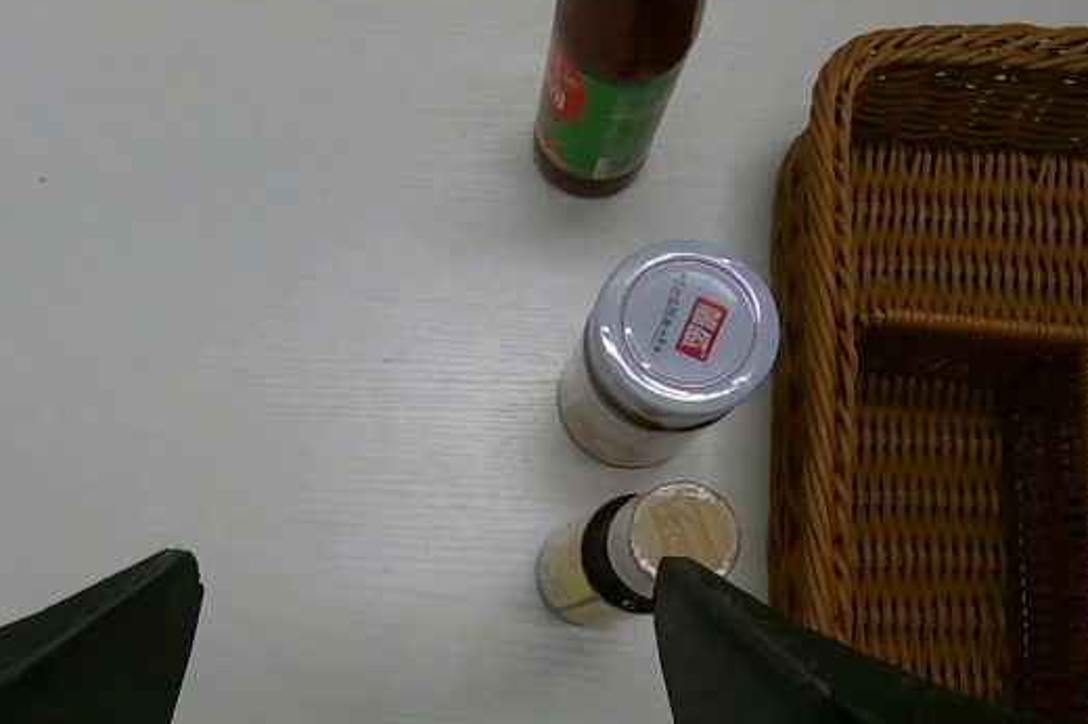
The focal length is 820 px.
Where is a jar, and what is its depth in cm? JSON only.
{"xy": [599, 561], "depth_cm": 23.1}
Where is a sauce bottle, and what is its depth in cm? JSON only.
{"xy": [626, 24], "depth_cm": 27.2}
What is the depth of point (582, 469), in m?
0.356
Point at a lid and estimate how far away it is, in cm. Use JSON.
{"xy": [683, 327], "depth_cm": 26.9}
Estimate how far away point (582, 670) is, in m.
0.342
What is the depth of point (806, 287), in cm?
31.9
